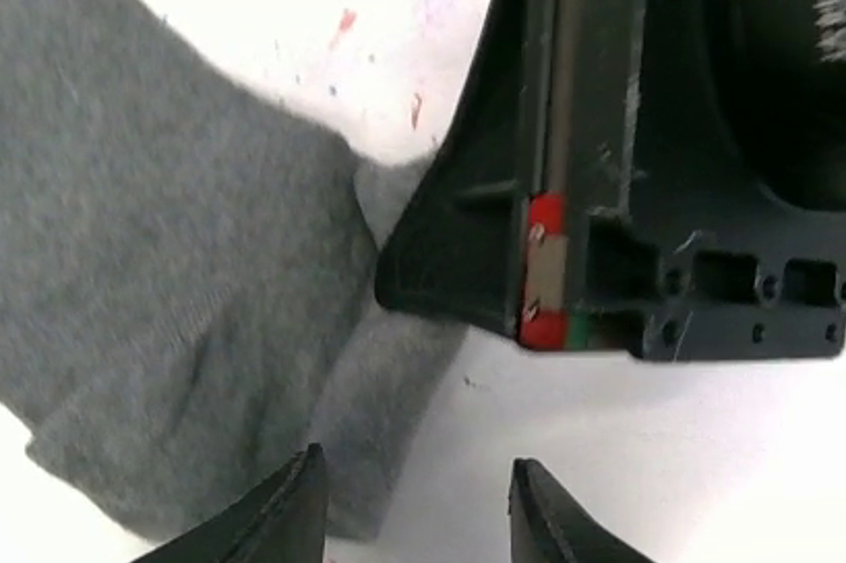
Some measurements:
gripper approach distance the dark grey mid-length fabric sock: 5.6cm.
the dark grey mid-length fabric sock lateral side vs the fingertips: Left.
